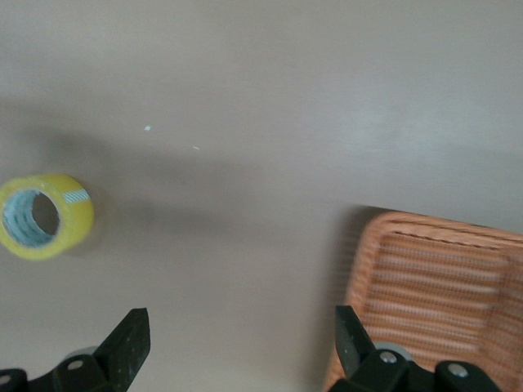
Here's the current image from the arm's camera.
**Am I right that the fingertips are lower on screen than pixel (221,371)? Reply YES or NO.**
NO

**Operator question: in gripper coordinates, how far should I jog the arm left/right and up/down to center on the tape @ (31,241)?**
left by 29.6 centimeters, down by 2.8 centimeters

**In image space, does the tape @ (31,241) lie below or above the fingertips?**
above

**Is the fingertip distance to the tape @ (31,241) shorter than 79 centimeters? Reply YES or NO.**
YES

